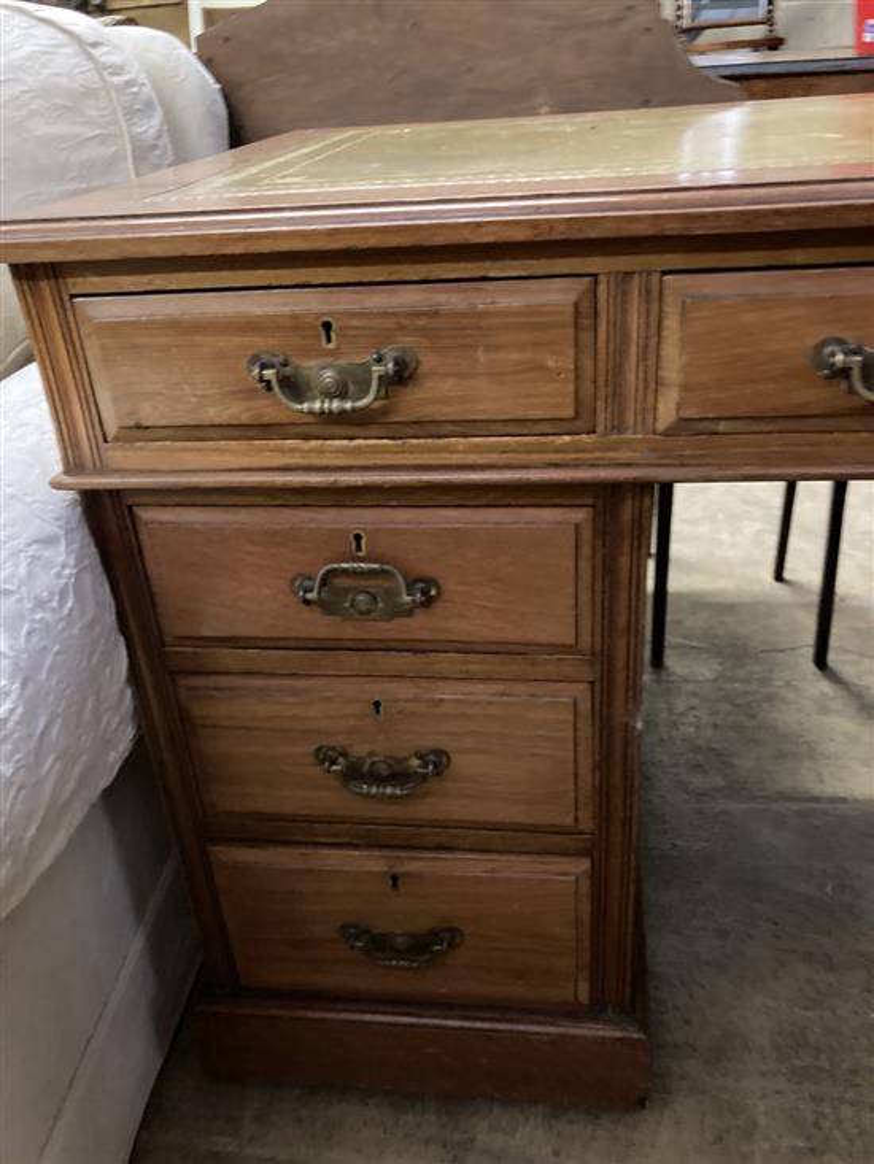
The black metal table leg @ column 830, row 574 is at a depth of 191 centimetres.
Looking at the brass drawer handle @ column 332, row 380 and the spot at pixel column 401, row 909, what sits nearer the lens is the brass drawer handle @ column 332, row 380.
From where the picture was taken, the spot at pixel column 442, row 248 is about 108 centimetres away.
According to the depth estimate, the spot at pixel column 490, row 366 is 110 centimetres from the camera.
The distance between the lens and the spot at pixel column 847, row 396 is 108 centimetres.
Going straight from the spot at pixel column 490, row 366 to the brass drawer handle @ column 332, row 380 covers 11 centimetres.
